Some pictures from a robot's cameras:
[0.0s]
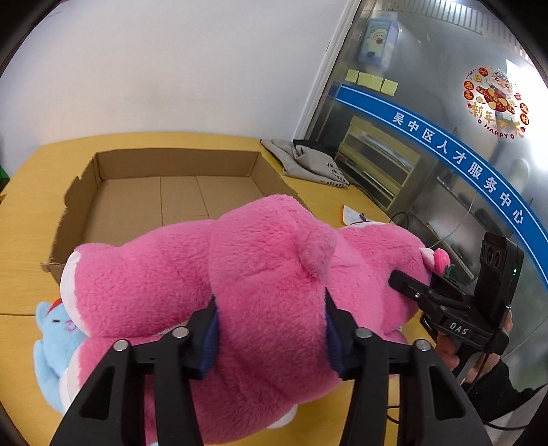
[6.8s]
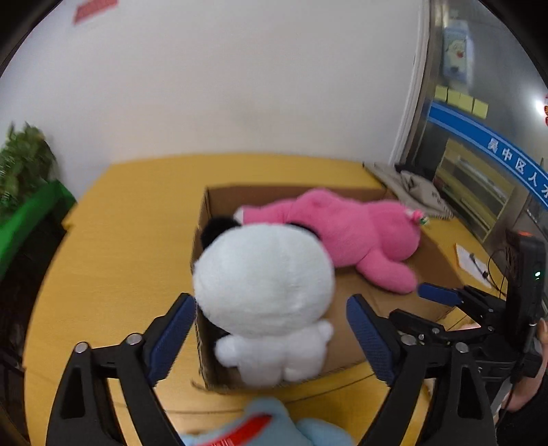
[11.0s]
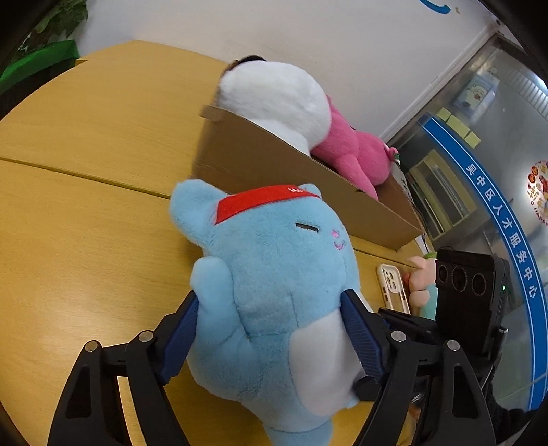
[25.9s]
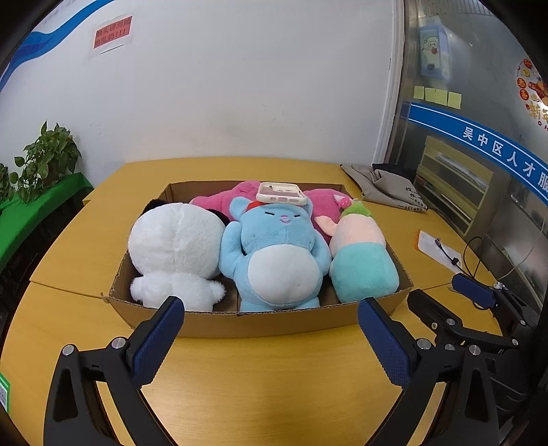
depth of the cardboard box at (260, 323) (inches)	9.3
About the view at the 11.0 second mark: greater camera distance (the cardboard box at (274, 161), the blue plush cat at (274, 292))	cardboard box
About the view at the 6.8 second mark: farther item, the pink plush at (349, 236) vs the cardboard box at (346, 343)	pink plush
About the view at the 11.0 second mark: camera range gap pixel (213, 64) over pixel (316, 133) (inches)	10.8
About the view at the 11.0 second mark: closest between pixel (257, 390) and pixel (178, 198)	pixel (257, 390)
